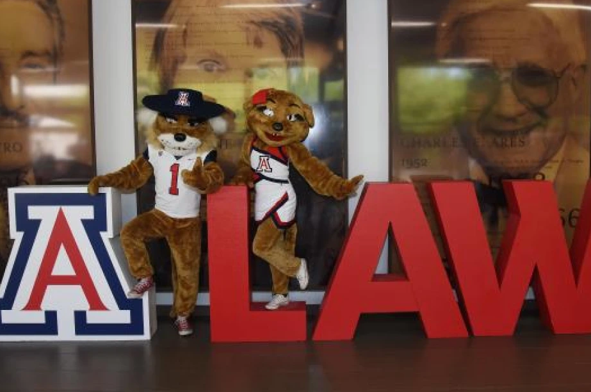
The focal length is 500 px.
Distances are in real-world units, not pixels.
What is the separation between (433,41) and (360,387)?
205 cm

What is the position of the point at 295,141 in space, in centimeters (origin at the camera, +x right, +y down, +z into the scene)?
(0, -30, 280)

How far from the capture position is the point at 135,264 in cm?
273

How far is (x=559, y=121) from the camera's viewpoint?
310 centimetres

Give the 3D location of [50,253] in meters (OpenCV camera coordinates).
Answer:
(-1.32, 0.31, 2.75)

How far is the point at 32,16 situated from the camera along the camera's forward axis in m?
3.11

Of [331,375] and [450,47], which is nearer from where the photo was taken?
[331,375]

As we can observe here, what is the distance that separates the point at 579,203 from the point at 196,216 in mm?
2390

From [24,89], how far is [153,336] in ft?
5.66

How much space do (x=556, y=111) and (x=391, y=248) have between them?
1.35 metres

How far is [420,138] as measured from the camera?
3.08m

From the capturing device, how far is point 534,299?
10.3 ft

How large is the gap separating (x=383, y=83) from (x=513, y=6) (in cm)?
92

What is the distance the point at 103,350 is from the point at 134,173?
952mm

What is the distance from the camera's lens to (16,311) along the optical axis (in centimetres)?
278

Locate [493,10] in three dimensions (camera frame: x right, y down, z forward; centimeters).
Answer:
(122, -114, 303)

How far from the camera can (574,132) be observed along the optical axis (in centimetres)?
311

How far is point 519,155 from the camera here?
3.11m

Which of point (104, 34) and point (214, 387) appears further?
point (104, 34)

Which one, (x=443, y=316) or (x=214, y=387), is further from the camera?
(x=443, y=316)

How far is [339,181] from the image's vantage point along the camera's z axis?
274 centimetres
